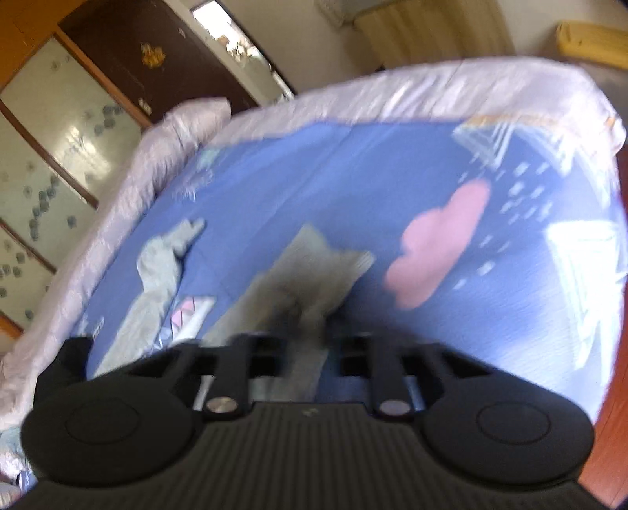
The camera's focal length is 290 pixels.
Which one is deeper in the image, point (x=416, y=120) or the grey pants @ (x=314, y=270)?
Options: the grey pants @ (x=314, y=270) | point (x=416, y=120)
point (x=416, y=120)
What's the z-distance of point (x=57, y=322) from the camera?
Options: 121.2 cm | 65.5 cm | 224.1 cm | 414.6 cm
65.5 cm
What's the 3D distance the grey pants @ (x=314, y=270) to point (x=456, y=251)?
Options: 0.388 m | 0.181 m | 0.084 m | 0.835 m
0.084 m
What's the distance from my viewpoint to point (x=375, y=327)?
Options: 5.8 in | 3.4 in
5.8 in
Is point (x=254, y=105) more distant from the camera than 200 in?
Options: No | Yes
No
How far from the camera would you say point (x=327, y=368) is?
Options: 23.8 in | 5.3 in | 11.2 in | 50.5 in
5.3 in
